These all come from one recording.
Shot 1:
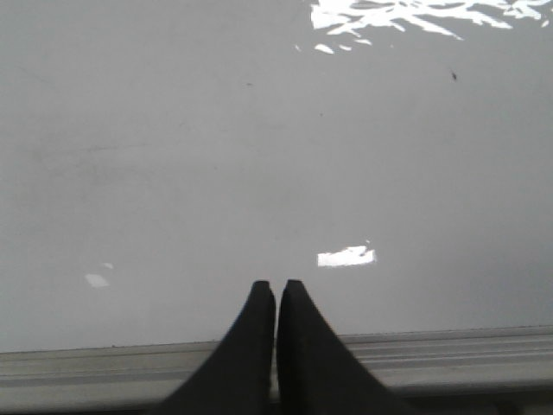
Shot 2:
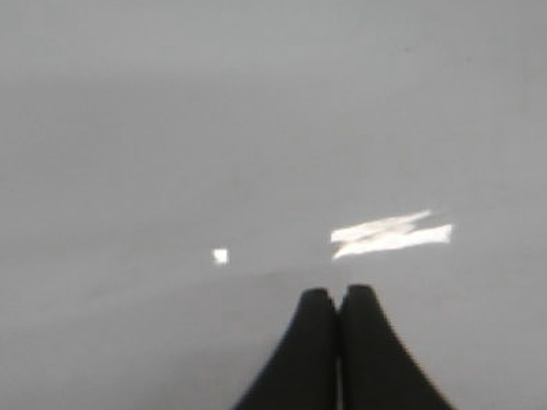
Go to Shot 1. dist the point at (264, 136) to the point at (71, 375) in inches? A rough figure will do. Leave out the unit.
4
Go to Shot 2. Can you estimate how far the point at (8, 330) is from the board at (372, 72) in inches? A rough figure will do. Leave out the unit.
4
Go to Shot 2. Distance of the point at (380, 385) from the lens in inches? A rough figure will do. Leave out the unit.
3
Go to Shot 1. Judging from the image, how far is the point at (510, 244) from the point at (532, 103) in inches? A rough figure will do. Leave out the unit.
2
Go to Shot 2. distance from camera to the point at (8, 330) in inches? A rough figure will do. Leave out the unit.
7
